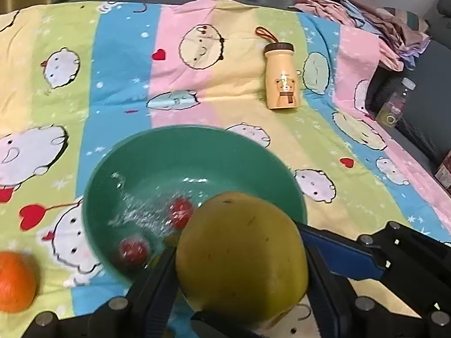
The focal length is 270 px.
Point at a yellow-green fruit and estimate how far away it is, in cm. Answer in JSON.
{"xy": [240, 250], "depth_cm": 8.8}
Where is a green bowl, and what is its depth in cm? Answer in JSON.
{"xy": [197, 162], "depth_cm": 32.0}
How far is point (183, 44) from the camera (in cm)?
44.3
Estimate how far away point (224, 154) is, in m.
0.315
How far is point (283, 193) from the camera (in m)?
0.280
